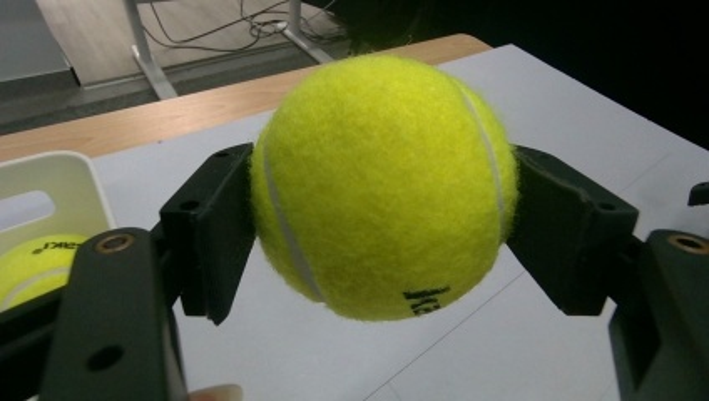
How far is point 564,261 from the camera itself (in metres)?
0.083

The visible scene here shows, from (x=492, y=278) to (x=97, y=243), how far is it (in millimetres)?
285

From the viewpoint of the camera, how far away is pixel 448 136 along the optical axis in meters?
0.079

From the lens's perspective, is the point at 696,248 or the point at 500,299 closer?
the point at 696,248

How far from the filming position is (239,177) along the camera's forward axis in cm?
9.5

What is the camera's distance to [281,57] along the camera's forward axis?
1924 millimetres

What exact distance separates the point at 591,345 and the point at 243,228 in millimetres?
288

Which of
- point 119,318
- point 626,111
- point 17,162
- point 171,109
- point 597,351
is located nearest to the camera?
point 119,318

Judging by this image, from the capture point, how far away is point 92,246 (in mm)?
71

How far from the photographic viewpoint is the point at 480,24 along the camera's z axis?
4.221ft

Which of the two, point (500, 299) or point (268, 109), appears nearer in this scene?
point (500, 299)

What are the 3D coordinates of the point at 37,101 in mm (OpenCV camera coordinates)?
(-1234, -387, 1406)

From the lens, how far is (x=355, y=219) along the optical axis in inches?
3.06

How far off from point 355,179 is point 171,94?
1.667 meters

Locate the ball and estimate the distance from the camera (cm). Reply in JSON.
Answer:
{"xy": [383, 182], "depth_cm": 7.6}

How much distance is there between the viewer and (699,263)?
0.065 m

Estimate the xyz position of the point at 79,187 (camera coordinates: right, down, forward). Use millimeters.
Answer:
(-164, -7, 216)

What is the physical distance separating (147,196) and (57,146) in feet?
0.485
